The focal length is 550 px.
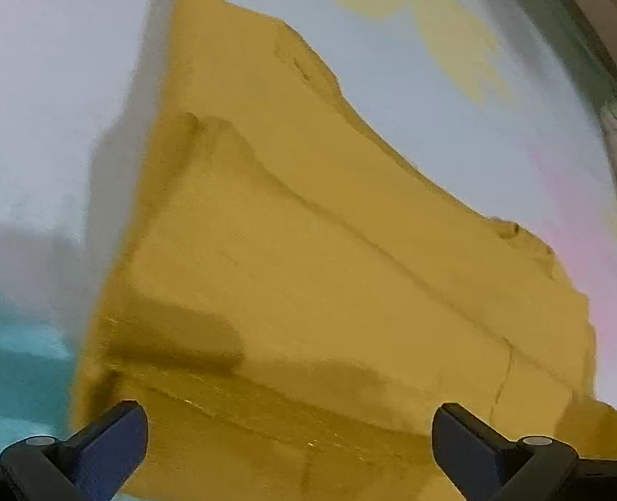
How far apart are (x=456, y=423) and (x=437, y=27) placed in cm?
43.7

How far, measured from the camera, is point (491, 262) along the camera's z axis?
1.160 feet

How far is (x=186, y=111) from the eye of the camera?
20.3cm

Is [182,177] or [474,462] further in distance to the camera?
[182,177]

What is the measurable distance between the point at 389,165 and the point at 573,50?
0.861m

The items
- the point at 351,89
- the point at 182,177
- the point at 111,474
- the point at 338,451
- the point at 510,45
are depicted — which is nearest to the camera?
the point at 111,474

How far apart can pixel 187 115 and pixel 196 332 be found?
0.083 metres

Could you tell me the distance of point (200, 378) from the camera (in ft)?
0.576

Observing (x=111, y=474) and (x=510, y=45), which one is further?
(x=510, y=45)

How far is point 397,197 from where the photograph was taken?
307 millimetres

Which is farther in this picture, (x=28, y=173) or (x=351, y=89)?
(x=351, y=89)

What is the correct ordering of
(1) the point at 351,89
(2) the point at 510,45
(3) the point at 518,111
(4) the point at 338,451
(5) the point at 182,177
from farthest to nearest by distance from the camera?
1. (2) the point at 510,45
2. (3) the point at 518,111
3. (1) the point at 351,89
4. (4) the point at 338,451
5. (5) the point at 182,177

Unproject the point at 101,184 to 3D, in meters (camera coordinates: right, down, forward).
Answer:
(-0.074, -0.024, 0.184)

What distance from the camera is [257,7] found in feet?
0.965

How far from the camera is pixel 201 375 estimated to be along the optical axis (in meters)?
0.176

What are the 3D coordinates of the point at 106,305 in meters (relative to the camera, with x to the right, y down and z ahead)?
(-0.063, 0.016, 0.160)

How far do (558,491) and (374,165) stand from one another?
0.242 meters

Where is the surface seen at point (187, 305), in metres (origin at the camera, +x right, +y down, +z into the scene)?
(-0.040, 0.018, 0.176)

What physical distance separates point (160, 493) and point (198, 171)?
110 millimetres

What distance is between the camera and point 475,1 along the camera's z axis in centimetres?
59.8

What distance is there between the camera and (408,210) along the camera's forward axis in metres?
0.309

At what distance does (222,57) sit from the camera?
23.9 cm

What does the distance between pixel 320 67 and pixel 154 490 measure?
238mm
